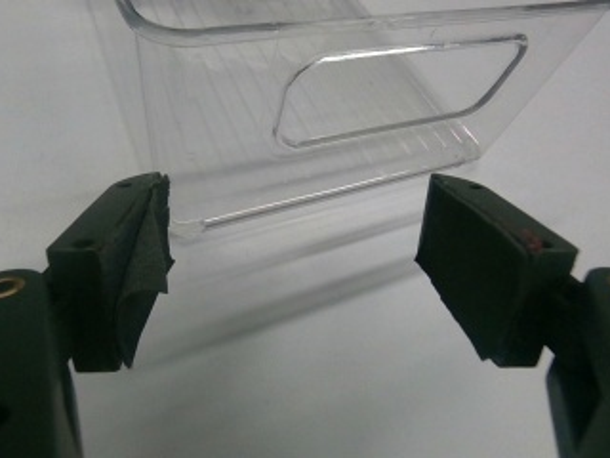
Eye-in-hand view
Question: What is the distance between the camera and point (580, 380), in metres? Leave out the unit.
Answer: 0.071

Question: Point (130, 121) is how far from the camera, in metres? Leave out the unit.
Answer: 0.171

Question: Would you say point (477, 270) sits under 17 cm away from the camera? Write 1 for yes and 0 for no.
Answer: 1

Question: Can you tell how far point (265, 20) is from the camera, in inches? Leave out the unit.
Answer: 9.1

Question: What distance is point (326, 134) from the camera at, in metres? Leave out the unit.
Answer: 0.193

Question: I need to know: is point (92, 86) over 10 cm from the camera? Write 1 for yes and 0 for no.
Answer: 1

